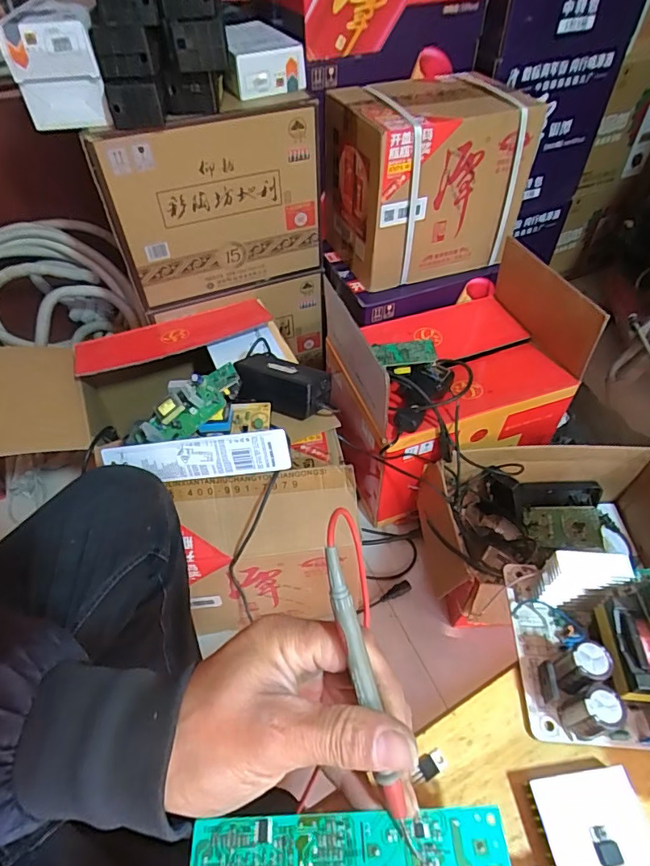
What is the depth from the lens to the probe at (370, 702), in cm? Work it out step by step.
Edges: (328, 543), (407, 846)
Actual size across the view ≈ 14.7 cm
Size in the image = √((407 - 328)² + (846 - 543)²) = 313 px
Focal length ≈ 490 px
Depth = focal length × actual size / size in the image = 490 × 14.7 / 313 = 23.0 cm
